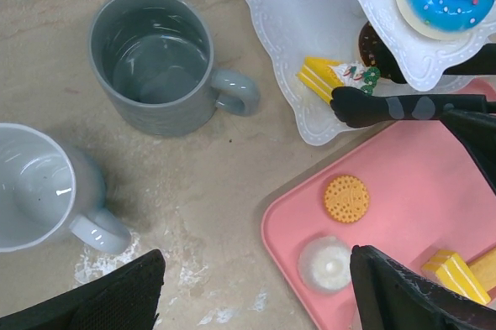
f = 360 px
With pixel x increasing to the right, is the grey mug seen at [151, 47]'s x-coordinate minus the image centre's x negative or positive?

Negative

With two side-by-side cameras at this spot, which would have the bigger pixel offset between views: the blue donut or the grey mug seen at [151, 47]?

The blue donut

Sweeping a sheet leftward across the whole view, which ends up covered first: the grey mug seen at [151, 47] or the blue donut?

The blue donut

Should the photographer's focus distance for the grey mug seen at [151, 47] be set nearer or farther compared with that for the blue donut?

Farther

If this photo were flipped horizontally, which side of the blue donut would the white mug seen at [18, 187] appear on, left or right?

Right

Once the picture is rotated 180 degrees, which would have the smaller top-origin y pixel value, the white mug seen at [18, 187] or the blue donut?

The white mug

